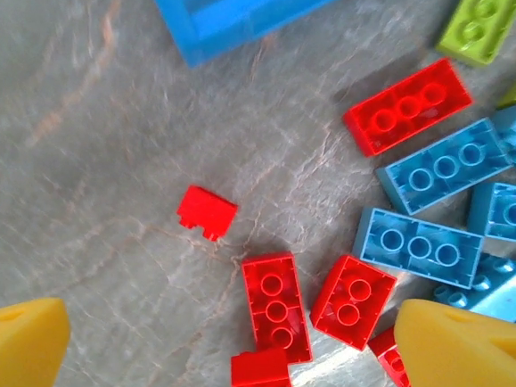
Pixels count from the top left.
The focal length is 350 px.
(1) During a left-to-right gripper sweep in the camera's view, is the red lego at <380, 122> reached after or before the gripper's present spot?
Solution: after
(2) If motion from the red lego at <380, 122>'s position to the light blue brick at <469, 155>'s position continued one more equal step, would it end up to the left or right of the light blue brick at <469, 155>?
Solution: right
